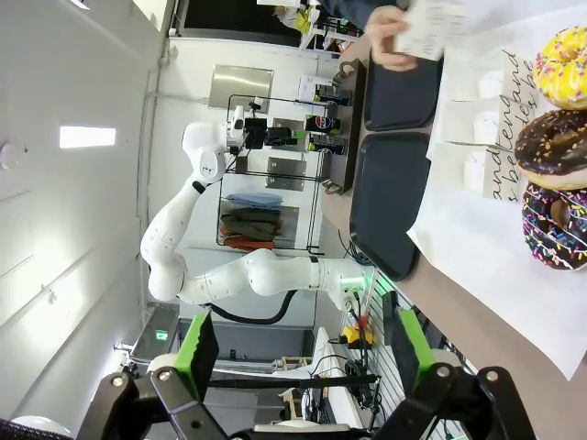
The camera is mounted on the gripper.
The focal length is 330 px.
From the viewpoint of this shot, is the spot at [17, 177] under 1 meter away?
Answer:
Nope.
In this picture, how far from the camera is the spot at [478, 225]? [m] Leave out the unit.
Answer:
0.35
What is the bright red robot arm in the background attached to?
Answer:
The robot arm in the background is white, not red, and its base is by the table.
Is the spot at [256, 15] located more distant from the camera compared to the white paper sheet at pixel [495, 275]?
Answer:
Yep.
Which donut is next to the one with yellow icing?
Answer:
The donut with plain-looking brown chocolate icing is next to the yellow one.
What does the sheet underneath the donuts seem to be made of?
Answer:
White paper
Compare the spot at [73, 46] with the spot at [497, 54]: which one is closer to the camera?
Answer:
spot at [497, 54]
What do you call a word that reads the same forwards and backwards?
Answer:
A palindrome
